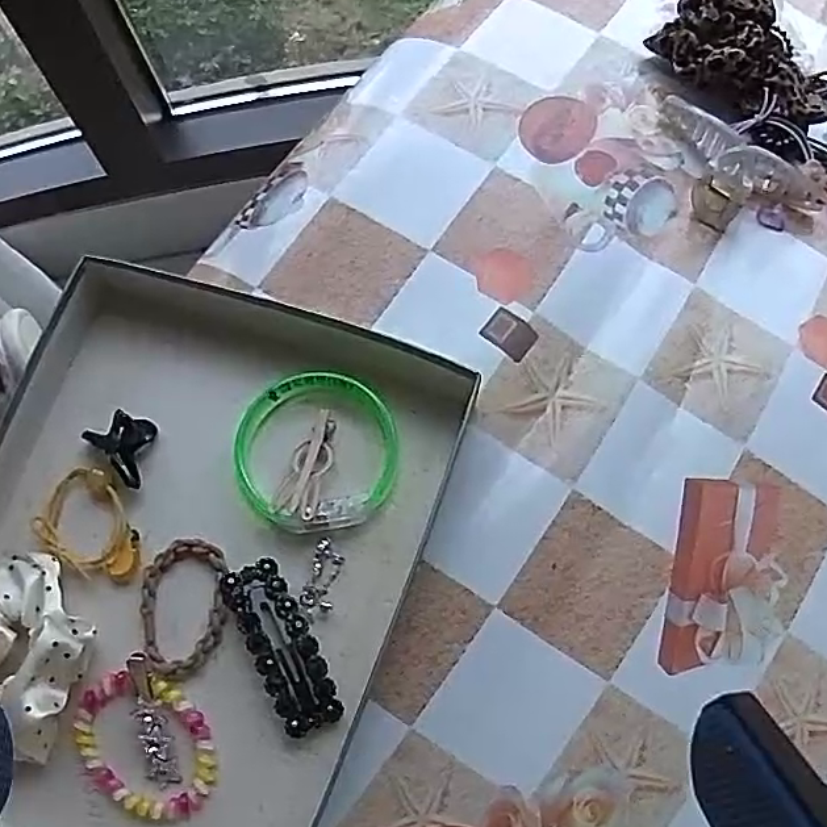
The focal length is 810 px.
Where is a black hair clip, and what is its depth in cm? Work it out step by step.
Position in the image: (279, 640)
Edges: (246, 569), (319, 724)
Size in the image = √((319 − 246)² + (724 − 569)²) = 171 px
Real size ≈ 7.9 cm
Distance = focal length × real size / size in the image = 810 × 7.9 / 171 = 37.4 cm
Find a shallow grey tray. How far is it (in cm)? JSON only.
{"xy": [170, 350], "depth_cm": 40.8}
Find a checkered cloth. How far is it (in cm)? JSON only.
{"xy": [739, 462], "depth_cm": 36.6}
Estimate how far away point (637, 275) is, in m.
0.397
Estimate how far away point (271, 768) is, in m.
0.351
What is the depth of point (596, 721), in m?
0.344
